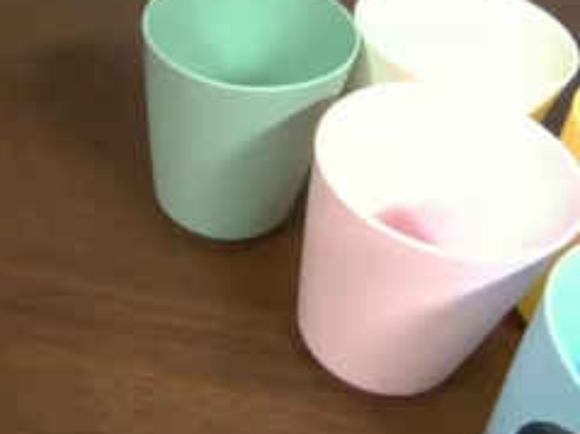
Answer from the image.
Input: Can you tell how far the point at (x=547, y=71) is from the camera, in meters? Roughly is fine.
Output: The point at (x=547, y=71) lies at roughly 0.31 metres from the camera.
Input: What's the distance to the point at (x=450, y=47) from the camera position, in meters? Roughly is fine.
Output: The point at (x=450, y=47) appears at a camera distance of 0.32 metres.
Input: Camera distance of the point at (x=464, y=347), in meters? Roughly is fine.
Output: The photo places the point at (x=464, y=347) at a depth of 0.26 metres.
